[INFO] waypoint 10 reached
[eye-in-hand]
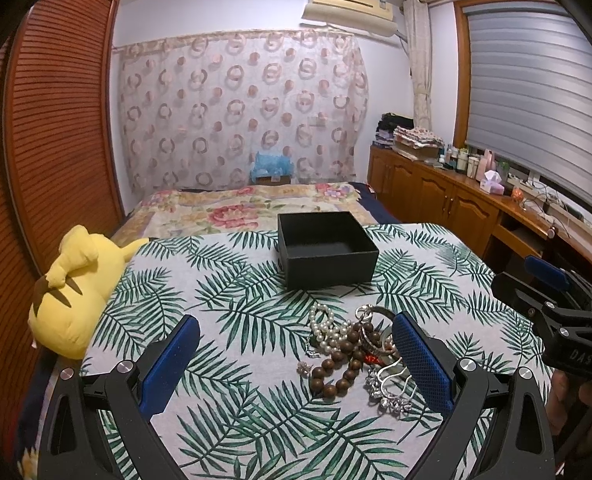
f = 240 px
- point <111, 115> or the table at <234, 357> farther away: Point <111, 115>
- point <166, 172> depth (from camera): 1.94 m
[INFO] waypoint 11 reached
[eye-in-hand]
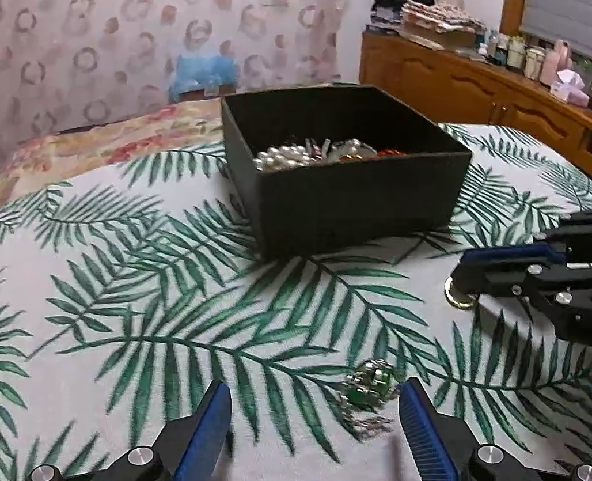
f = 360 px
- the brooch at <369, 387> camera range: 0.14 m
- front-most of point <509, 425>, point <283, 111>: Point <509, 425>
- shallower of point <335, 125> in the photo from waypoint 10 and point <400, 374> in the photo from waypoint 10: Point <400, 374> in the photo from waypoint 10
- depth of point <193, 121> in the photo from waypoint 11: 1.16 m
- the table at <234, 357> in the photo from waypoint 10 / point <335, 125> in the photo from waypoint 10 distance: 2.21 m
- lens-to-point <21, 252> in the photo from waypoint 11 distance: 0.20 m
